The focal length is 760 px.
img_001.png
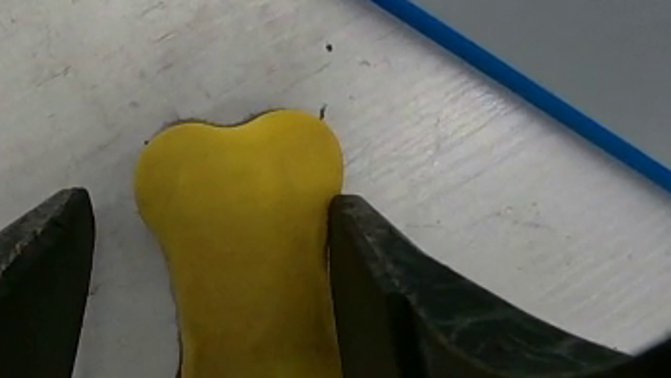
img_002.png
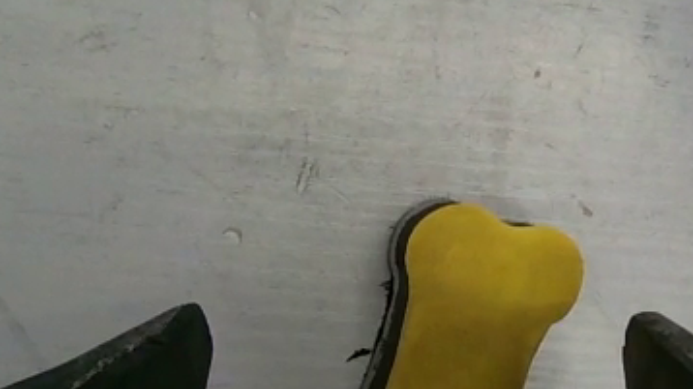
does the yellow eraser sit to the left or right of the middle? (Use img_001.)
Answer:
Left.
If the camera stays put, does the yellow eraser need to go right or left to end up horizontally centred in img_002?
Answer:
Left.
